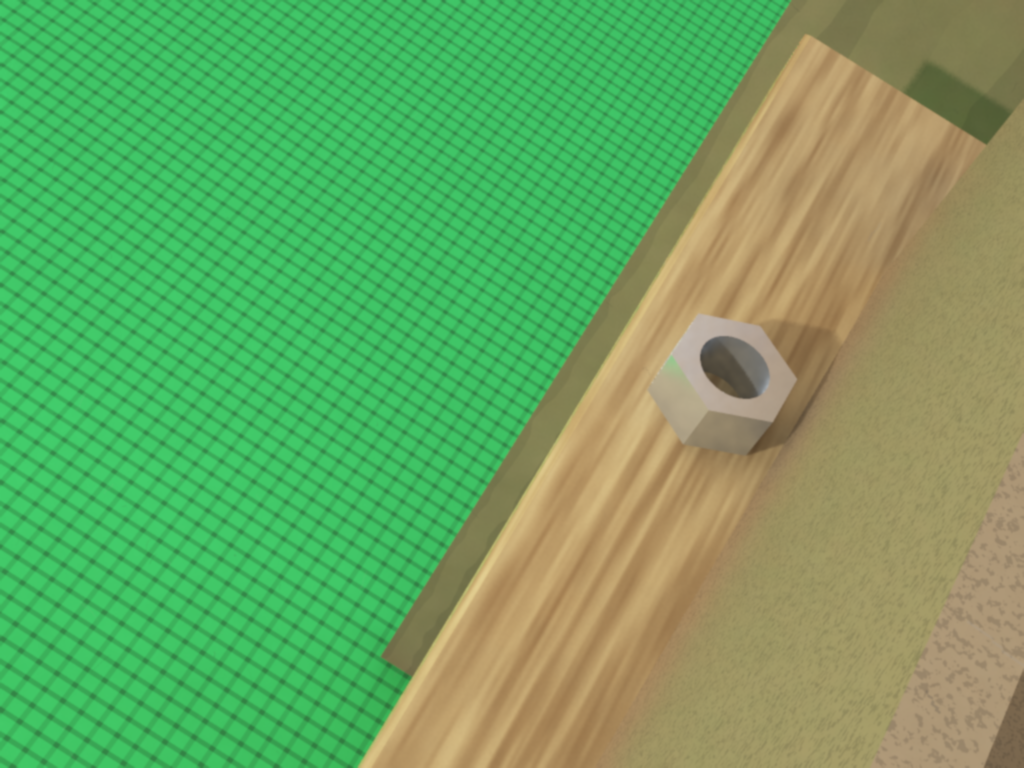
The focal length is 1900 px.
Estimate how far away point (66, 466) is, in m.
1.14
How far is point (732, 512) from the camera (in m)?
0.50
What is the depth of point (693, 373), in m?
0.50
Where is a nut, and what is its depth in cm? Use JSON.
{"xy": [736, 365], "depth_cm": 52.1}
